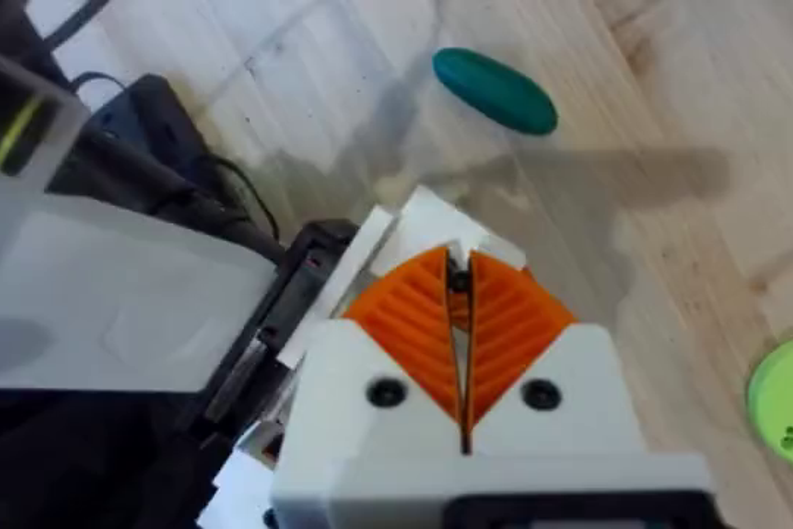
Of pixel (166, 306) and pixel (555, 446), pixel (166, 306) is lower.
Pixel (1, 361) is 26 centimeters above the tabletop.
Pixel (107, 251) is 24 centimeters above the tabletop.
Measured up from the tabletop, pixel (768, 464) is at 0 centimeters.
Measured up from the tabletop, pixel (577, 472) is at 31 centimeters.
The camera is 38 centimeters above the tabletop.
